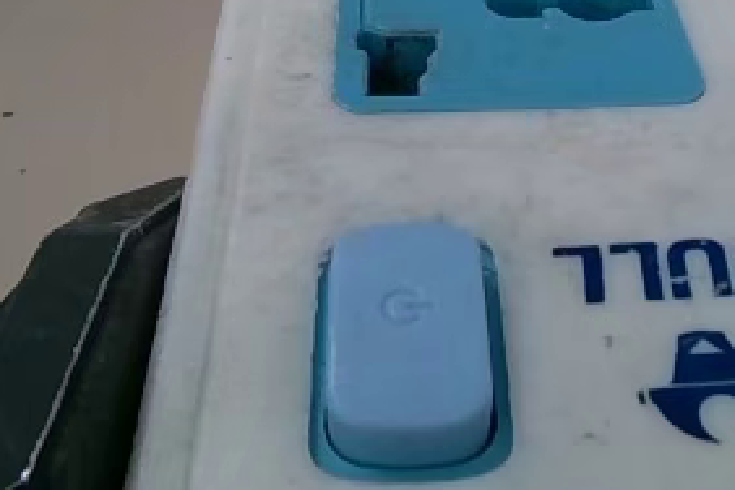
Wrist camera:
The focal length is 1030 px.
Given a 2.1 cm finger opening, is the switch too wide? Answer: No
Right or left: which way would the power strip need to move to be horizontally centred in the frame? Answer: left
